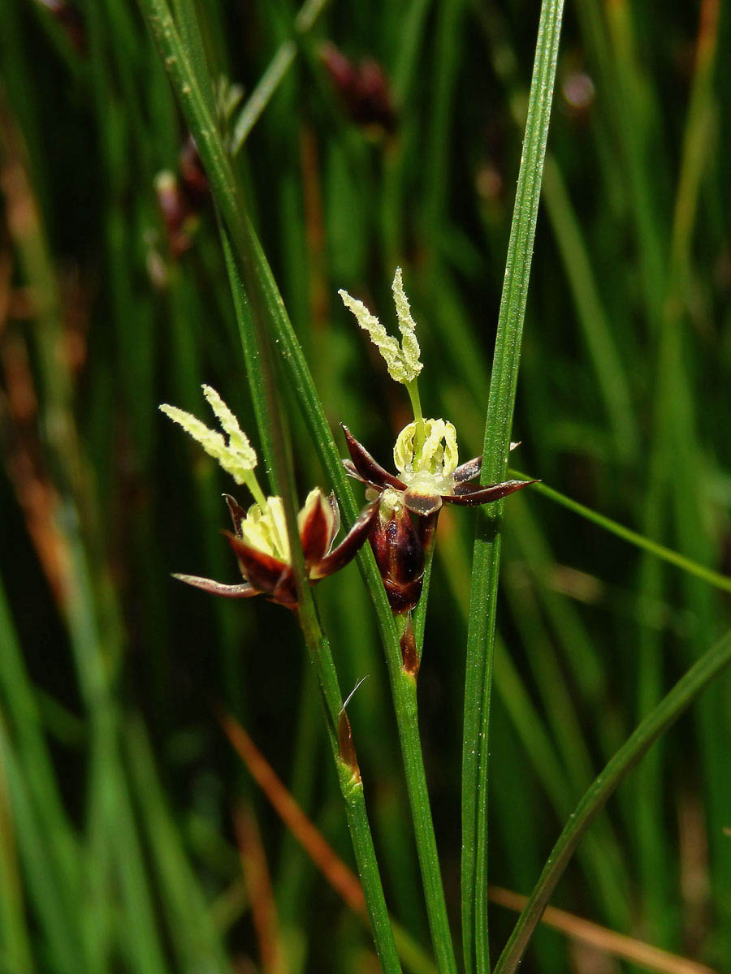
Could you tell me the width of the sedge flower near x=413, y=467?
I'd put it at 0.009 m.

The sedge flower near x=413, y=467 length?
It comes to about 0.016 m.

Compute the depth of the sedge flower near x=413, y=467 in camera coordinates.
Its depth is about 0.066 m.

